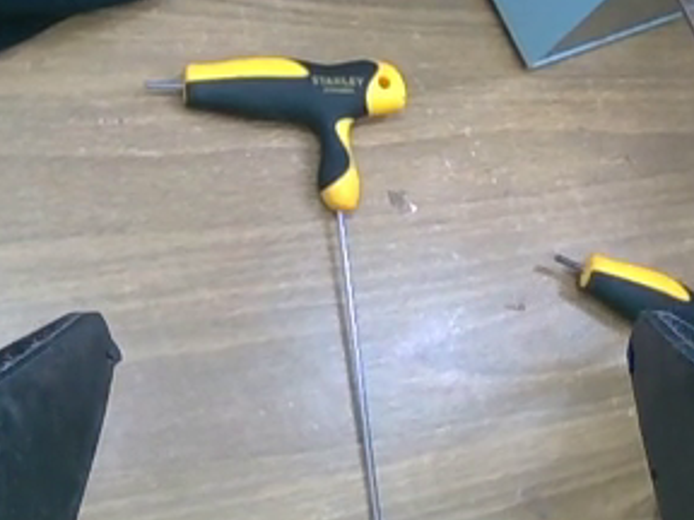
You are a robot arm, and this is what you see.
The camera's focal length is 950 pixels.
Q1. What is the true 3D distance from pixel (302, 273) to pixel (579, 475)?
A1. 12.2 centimetres

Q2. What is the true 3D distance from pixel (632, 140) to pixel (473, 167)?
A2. 7.6 centimetres

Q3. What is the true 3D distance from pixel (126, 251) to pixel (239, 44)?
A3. 8.7 centimetres

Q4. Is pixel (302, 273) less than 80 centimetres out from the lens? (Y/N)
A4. Y

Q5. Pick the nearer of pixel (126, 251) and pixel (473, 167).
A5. pixel (126, 251)

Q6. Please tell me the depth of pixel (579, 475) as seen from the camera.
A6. 33.5 centimetres

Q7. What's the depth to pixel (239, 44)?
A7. 33.8 centimetres

